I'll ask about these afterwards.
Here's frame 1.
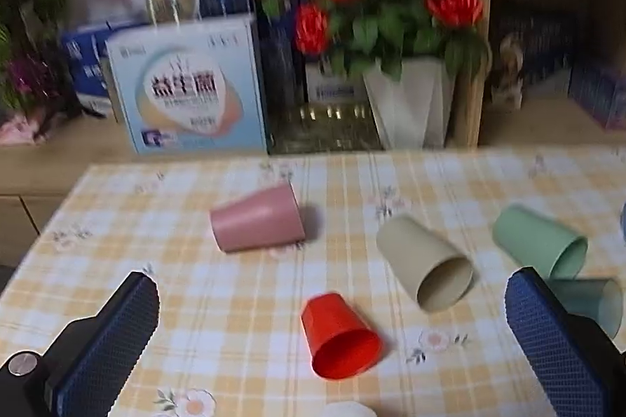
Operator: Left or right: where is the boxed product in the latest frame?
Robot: Left
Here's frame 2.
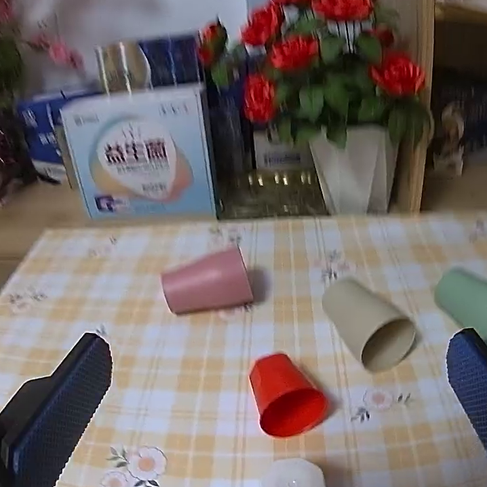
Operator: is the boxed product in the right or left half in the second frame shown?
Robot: Left
